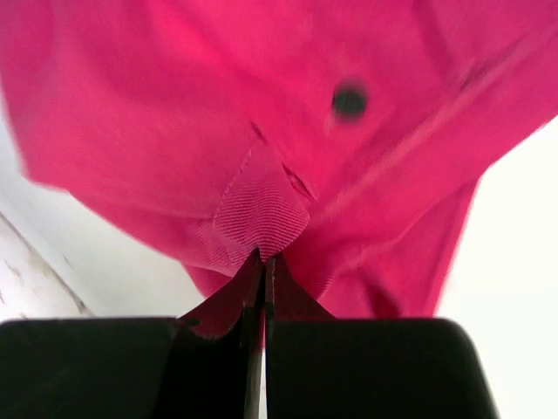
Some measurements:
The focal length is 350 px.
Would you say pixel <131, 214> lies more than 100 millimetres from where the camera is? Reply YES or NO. YES
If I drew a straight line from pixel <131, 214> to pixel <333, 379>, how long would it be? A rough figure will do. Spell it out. two hundred ten millimetres
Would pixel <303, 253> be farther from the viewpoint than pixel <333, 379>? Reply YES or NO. YES
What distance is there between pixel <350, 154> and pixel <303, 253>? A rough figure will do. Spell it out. sixty-six millimetres
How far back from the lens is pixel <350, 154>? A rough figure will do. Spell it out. two hundred eight millimetres
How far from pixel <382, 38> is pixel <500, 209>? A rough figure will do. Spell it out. one hundred twenty-five millimetres
